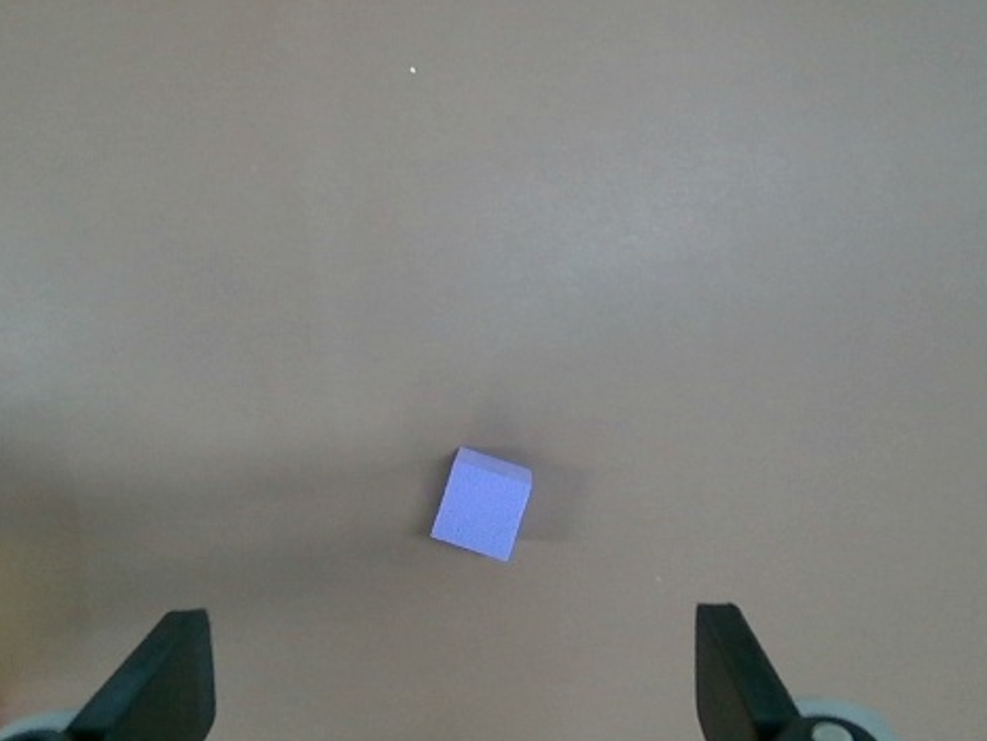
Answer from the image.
In gripper-forward terms, how far away is the purple block @ (488,494) from the tips, in centimetres?
42.4 cm
